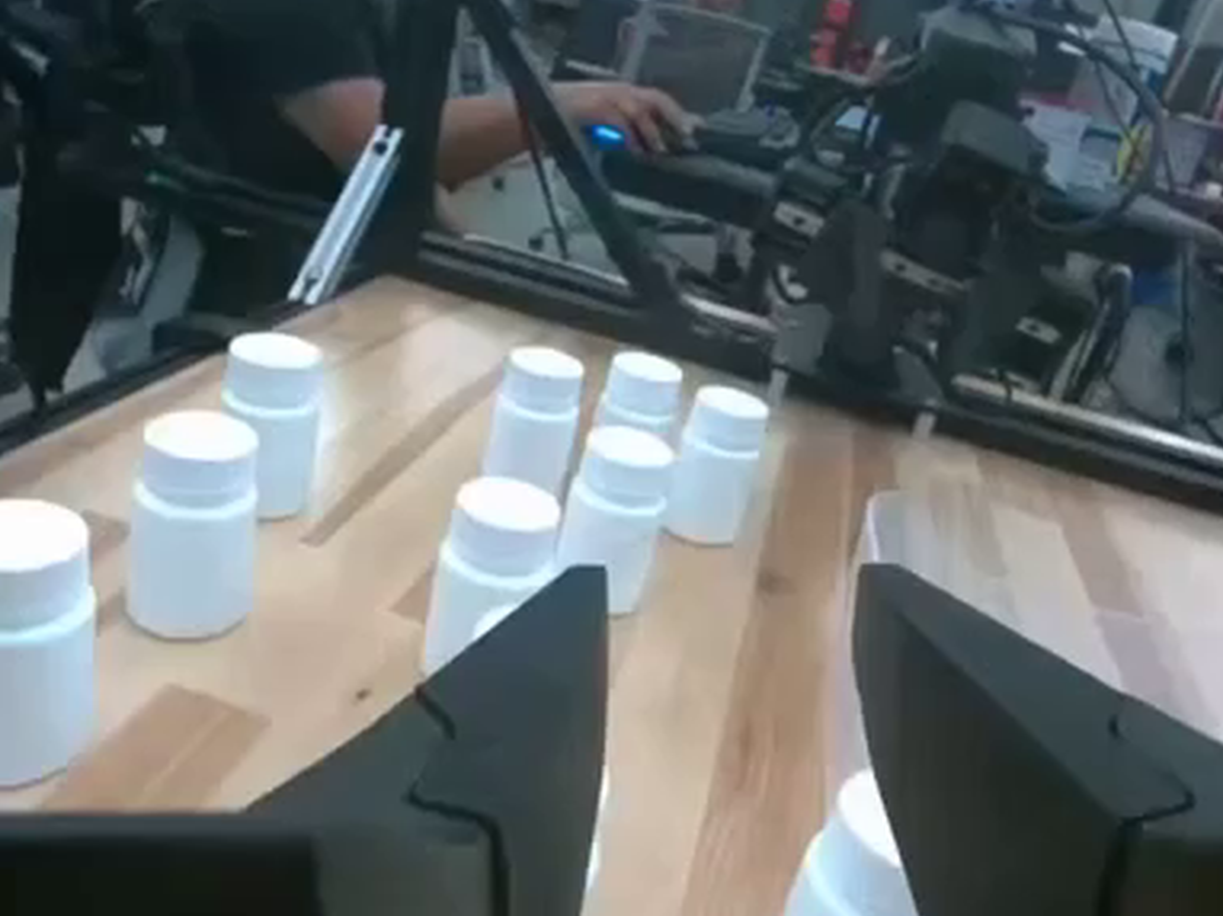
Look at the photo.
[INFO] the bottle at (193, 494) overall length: 0.078 m.
